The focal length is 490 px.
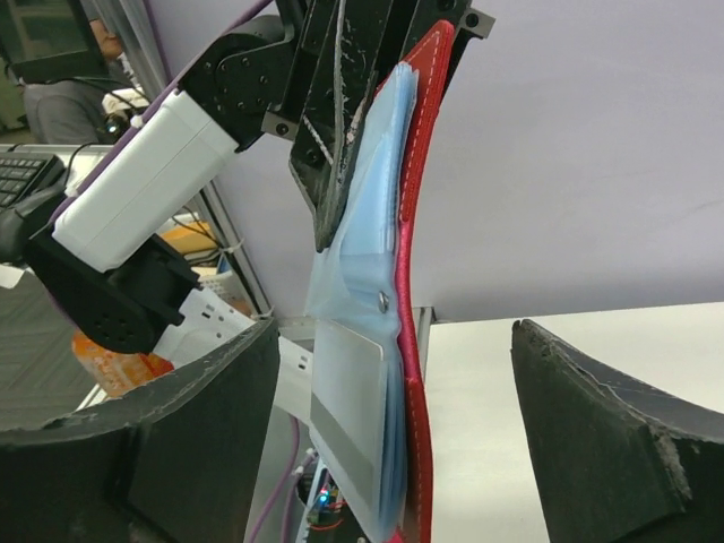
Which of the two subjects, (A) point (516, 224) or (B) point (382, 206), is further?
(A) point (516, 224)

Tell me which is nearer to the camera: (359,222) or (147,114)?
(359,222)

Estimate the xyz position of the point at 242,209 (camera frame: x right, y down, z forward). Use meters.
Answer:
(-0.185, -0.097, 0.782)

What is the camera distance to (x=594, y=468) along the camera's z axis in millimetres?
83

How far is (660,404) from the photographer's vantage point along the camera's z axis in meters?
0.079

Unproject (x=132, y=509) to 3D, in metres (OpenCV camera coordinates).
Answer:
(-0.032, 0.033, 0.070)

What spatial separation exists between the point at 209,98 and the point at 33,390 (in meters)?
2.483

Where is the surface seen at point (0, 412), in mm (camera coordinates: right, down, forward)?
(-1550, 607, 2213)

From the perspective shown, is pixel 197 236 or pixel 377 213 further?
pixel 197 236

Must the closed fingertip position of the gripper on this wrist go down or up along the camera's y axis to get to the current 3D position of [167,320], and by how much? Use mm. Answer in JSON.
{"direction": "down", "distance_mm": 25}

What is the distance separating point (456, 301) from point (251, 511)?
1.425ft

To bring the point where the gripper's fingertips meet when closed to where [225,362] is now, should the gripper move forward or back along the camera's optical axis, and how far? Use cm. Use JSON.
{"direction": "back", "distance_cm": 4.1}

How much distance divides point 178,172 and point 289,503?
42.9cm

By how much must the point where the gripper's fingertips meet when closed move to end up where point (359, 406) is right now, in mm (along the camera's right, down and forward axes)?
(-11, 25, 2)

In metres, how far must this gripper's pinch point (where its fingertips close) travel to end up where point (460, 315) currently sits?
0.701

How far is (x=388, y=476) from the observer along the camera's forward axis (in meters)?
0.134

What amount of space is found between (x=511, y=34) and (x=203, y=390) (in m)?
0.589

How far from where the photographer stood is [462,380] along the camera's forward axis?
0.682m

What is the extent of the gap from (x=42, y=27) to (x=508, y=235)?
2.052 ft

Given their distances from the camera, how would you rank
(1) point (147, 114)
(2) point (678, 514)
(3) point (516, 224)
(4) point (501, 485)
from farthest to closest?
(3) point (516, 224)
(4) point (501, 485)
(1) point (147, 114)
(2) point (678, 514)

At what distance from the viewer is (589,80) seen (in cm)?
57.0

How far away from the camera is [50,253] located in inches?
15.41

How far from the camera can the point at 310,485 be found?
61.0 centimetres

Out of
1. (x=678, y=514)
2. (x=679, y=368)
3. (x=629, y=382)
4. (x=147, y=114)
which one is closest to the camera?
(x=678, y=514)

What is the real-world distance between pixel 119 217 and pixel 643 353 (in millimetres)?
637

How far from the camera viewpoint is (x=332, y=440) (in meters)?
0.175

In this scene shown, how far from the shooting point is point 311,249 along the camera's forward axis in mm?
800
